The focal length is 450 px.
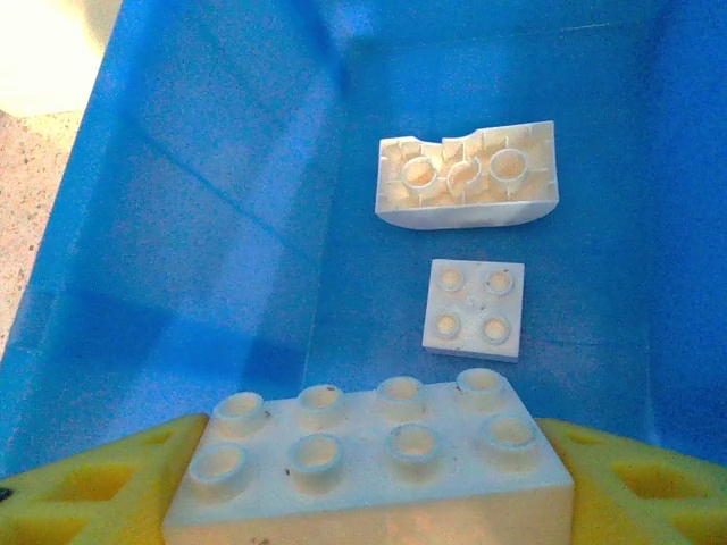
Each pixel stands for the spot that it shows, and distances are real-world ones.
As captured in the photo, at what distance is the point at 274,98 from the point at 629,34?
144mm

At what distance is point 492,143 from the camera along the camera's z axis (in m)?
0.163

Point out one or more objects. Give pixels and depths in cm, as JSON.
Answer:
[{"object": "blue tray", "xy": [169, 170], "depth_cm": 11.2}]

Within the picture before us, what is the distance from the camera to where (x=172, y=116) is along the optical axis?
0.112 metres

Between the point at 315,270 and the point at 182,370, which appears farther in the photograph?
the point at 315,270

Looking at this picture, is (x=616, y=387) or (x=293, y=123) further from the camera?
(x=293, y=123)

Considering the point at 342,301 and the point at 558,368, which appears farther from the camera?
the point at 342,301

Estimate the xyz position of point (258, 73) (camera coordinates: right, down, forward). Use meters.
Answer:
(-0.035, -0.068, 0.146)

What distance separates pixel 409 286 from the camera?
0.179 meters

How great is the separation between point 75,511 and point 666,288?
16.2 cm

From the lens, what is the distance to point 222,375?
134 mm

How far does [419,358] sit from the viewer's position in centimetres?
17.0

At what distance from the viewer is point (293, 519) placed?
0.065 metres

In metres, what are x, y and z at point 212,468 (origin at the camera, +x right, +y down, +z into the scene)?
(-0.026, 0.032, 0.075)

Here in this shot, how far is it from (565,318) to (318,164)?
114mm

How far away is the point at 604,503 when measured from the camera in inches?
2.50

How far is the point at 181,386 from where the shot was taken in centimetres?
11.8

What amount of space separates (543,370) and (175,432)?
122 mm
